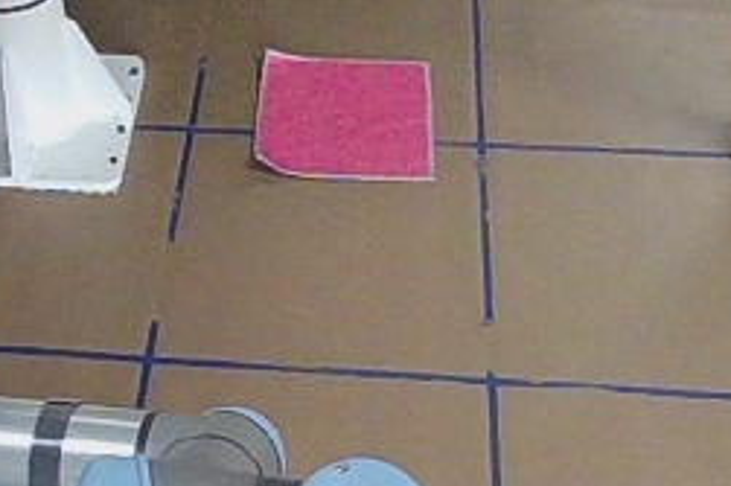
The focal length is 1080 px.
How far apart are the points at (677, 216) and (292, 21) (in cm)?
64.2
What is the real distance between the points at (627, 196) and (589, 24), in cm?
36.6
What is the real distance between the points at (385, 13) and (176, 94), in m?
0.361
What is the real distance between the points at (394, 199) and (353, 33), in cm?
35.3
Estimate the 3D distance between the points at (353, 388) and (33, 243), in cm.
45.5
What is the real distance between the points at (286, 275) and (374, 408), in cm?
22.4
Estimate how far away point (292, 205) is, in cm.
139.7
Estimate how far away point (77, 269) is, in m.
1.335
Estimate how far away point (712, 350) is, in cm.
126.5
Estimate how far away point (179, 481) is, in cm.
57.1
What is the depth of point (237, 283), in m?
1.319
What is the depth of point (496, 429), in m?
1.195
